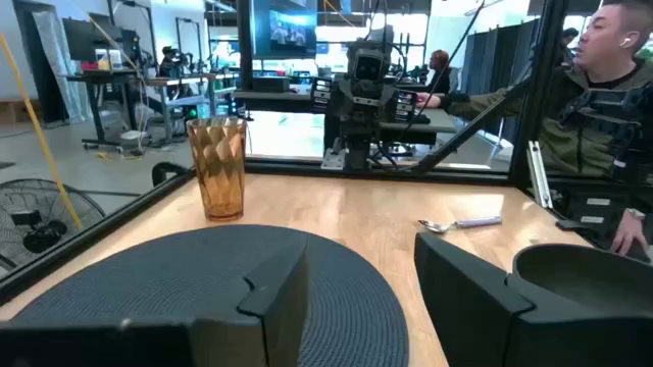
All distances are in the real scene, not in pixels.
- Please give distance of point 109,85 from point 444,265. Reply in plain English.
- Measured point to point, point 109,85 and point 444,265 are 488.0 cm apart.
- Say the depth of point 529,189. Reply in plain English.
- From the lens, point 529,189 is about 70.6 cm away.
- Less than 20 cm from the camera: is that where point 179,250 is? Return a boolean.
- false
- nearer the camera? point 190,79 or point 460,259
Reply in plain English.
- Between point 190,79 and point 460,259, the one more in the foreground is point 460,259.
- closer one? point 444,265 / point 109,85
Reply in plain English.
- Depth-wise, of point 444,265 and point 109,85, the nearer is point 444,265.
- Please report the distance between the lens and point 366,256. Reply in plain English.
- The distance between the camera and point 366,256 comes out to 45.2 cm.
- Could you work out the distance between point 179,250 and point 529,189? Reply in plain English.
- The vector from point 179,250 to point 529,189 has a length of 68.9 cm.
